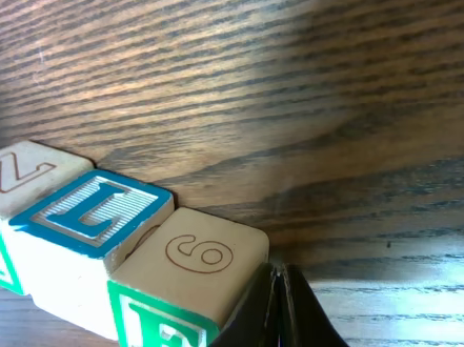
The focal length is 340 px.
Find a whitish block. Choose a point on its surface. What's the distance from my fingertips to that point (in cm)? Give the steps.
Where the fingertips would meet: at (276, 281), depth ~ 9.5 cm
Whitish block: at (86, 225), depth ~ 8.5 cm
Ahead = object depth - fingertip depth = 8.5 - 9.5 = -1.0 cm
Right of the fingertips ~ -4.8 cm
Down from the fingertips ~ -1.7 cm
Distance = sqrt(ahead**2 + right**2 + down**2) = sqrt((-1.0)**2 + (-4.8)**2 + (-1.7)**2) = 5.2 cm
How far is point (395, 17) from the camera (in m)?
0.063
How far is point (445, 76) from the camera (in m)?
0.064
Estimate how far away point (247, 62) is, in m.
0.076
